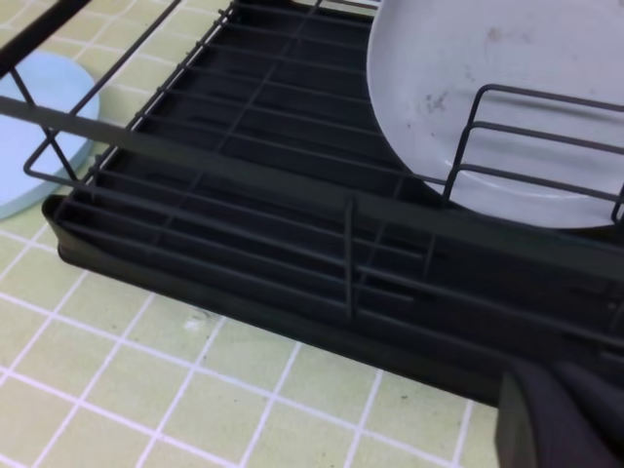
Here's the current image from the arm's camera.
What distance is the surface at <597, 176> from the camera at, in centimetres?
35.6cm
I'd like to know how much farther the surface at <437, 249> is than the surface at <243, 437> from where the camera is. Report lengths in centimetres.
5.3cm
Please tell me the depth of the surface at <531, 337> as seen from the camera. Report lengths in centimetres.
33.1cm
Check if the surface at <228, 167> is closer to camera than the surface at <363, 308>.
yes
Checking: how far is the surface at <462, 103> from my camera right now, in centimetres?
36.0cm
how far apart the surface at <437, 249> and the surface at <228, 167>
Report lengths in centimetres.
17.0cm
